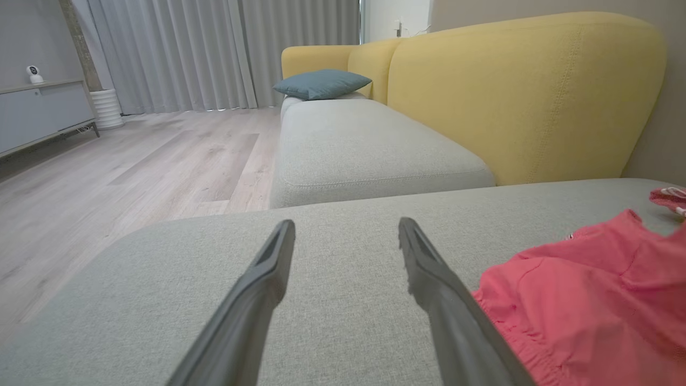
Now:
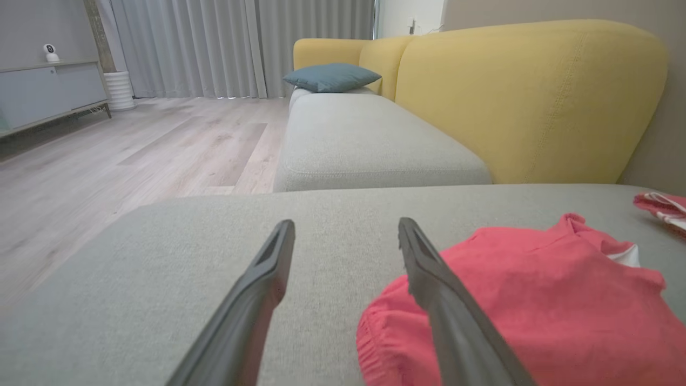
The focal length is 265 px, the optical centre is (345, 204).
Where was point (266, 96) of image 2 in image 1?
[256, 106]
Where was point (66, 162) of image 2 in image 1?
[54, 185]
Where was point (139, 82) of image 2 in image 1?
[126, 99]
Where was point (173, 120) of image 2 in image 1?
[163, 135]
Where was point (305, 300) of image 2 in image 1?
[317, 337]
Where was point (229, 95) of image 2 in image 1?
[219, 107]
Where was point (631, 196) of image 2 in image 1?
[647, 192]
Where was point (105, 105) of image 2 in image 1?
[93, 124]
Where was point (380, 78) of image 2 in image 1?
[370, 82]
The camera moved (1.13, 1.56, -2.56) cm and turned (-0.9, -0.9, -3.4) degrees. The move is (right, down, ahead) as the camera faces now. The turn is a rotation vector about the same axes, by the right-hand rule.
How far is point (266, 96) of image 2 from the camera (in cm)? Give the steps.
In image 1: (256, 106)
Lens distortion: small
With the camera's turn undone = (256, 106) rotated by (0.9, 0.9, 3.4) degrees = (266, 97)
Disparity in y = 97 - 96 = 1 px, too small to triangulate
Estimated depth ≈ 348.4 cm
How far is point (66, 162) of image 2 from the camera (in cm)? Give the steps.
In image 1: (54, 185)
Lens distortion: too large to triangulate
Estimated depth ≈ 145.0 cm
